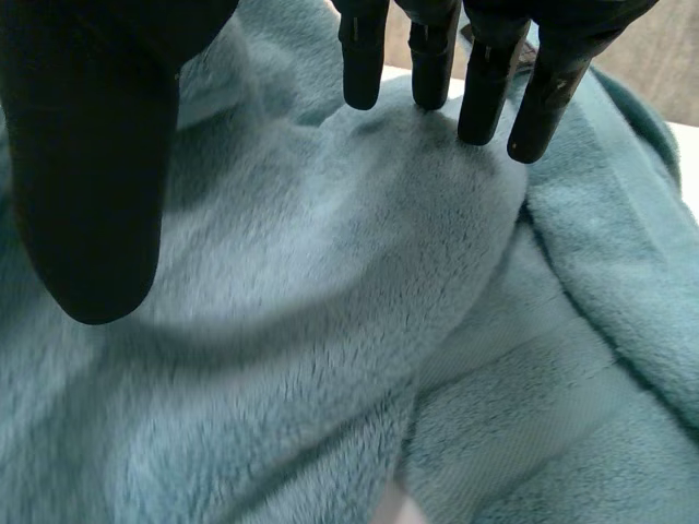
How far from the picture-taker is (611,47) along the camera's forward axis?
58.1cm

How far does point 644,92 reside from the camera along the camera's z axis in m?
0.569

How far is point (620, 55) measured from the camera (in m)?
0.575

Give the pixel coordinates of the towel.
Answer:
[329,329]

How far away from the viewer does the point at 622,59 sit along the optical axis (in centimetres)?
57.6

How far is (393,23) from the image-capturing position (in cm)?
83.0

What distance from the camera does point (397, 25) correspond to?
0.827 meters
